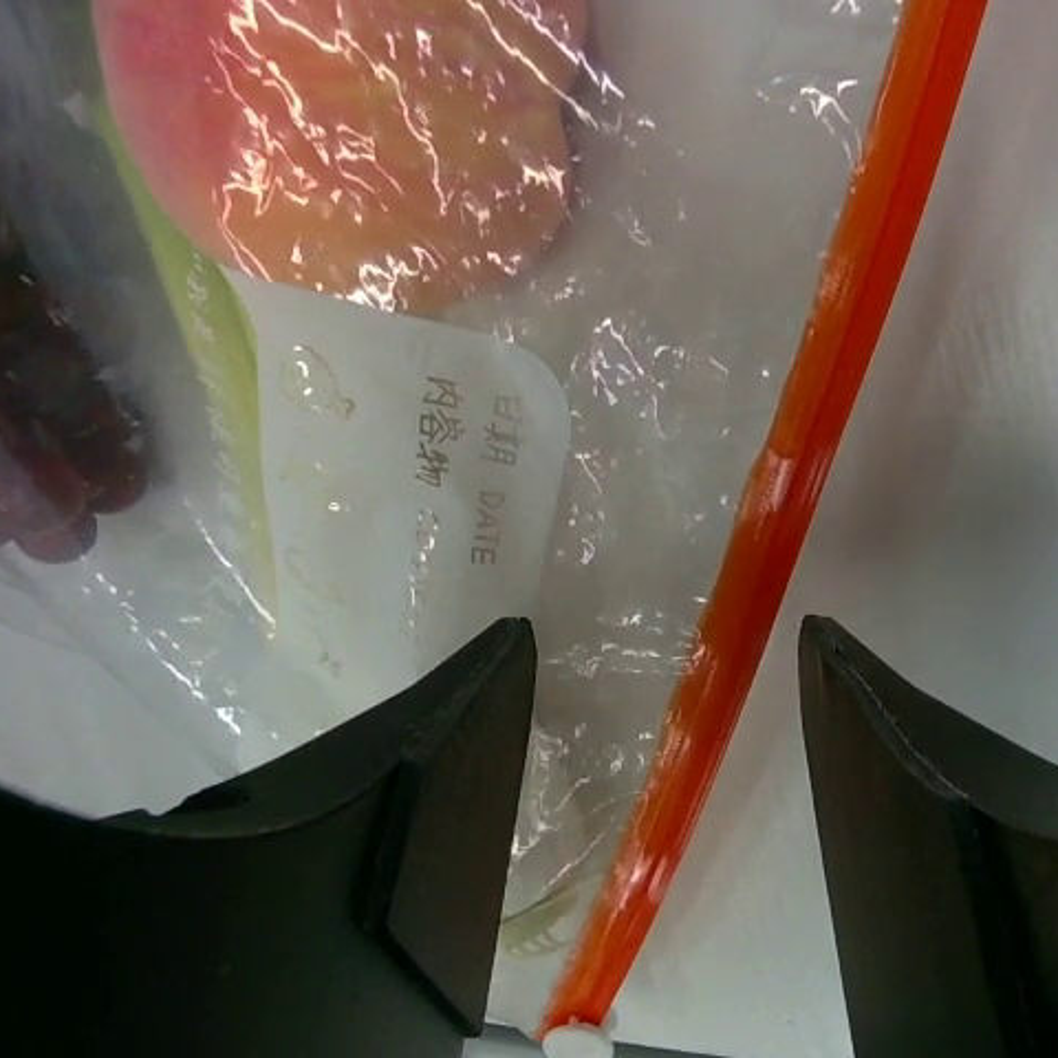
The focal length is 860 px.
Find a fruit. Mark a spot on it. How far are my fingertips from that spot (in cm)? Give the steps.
Where the fingertips would meet: pixel (662, 641), depth ≈ 14.9 cm
Fruit: pixel (353, 148), depth ≈ 13.8 cm
Ahead = object depth - fingertip depth = 13.8 - 14.9 = -1.1 cm
Right of the fingertips ≈ -5.0 cm
Down from the fingertips ≈ -8.1 cm
Straight-line distance = sqrt(ahead^2 + right^2 + down^2) = sqrt((-1.1)^2 + (-5.0)^2 + (-8.1)^2) = 9.6 cm
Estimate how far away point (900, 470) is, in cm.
14.7
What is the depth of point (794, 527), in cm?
13.1
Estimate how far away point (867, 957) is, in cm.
10.0
